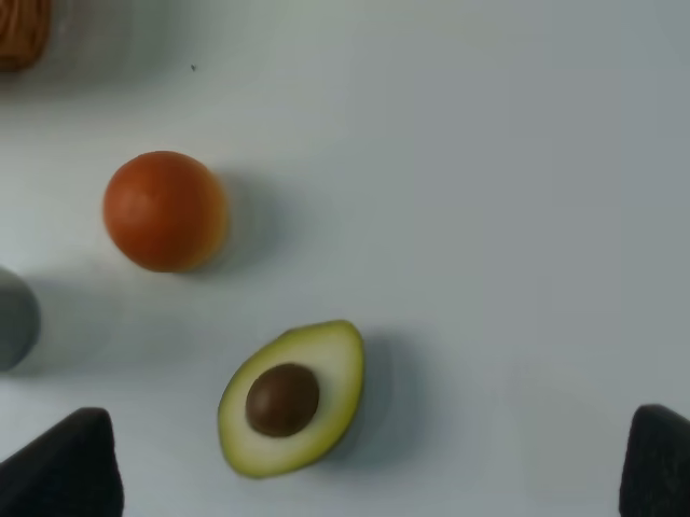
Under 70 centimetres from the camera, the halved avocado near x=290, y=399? Yes.
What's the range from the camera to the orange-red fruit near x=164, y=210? 33.4 centimetres.
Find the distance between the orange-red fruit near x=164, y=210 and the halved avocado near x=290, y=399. 11.4 centimetres.
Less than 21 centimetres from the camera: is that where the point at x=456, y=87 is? No.
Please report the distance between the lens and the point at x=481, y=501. 35.1 centimetres.
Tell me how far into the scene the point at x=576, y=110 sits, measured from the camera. 39.8 centimetres.
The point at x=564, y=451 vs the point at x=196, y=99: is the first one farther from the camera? No.
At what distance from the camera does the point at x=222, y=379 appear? 37.1 centimetres.
